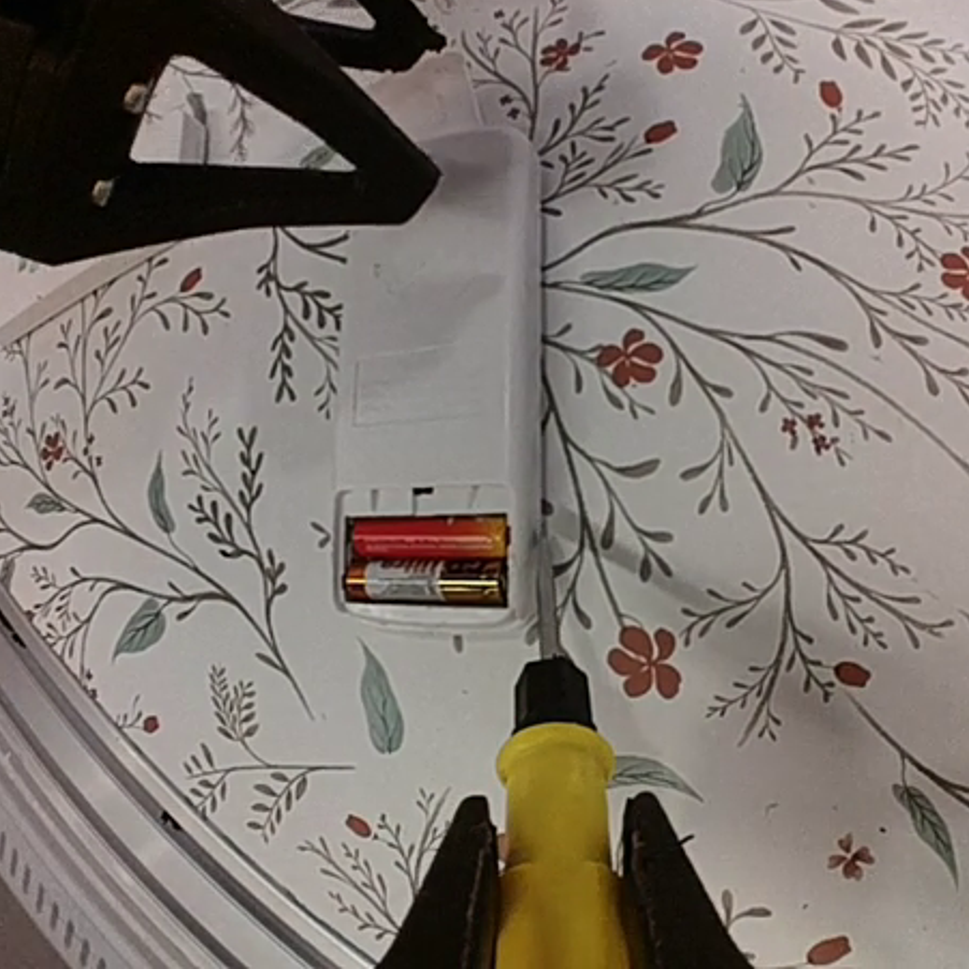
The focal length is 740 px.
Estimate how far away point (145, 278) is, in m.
0.247
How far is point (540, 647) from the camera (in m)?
0.175
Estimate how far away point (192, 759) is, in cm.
20.4
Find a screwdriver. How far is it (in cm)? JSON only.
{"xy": [559, 884], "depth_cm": 7.1}
